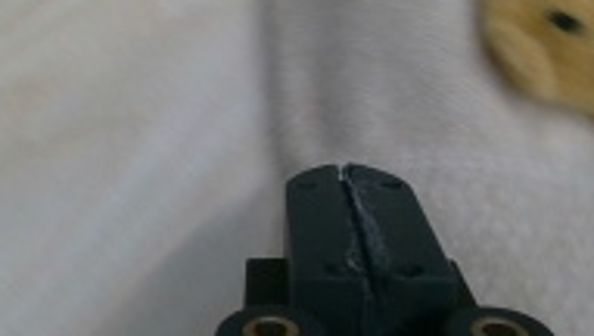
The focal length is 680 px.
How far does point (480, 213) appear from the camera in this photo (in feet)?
0.35

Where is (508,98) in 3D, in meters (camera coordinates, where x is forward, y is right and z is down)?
(0.117, 0.036, -0.012)

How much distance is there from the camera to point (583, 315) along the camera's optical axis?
0.332 feet

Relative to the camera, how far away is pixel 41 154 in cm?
12.9

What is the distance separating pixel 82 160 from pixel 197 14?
3.8 centimetres

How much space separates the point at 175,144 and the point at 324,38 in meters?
0.04

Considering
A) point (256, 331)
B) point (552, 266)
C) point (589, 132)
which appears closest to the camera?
point (256, 331)

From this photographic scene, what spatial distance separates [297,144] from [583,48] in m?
0.06

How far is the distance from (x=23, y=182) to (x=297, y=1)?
0.07m

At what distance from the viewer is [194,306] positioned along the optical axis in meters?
0.12

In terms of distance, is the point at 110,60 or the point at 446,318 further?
the point at 110,60

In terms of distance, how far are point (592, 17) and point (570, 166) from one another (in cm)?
3.9

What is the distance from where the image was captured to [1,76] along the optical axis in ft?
0.44

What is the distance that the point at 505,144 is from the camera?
0.372 ft

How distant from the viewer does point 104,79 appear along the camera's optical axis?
0.441ft

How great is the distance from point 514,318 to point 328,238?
2.4 cm

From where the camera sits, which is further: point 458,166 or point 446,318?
point 458,166

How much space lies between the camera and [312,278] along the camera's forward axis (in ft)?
0.26

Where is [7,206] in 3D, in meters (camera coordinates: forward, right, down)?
(0.125, -0.054, 0.007)

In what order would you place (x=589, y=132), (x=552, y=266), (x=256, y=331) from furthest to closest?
(x=589, y=132), (x=552, y=266), (x=256, y=331)

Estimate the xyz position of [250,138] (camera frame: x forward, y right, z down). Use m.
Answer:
(0.132, -0.009, -0.006)

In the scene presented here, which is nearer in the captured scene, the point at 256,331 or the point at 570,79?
the point at 256,331

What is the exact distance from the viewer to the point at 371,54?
0.399 ft
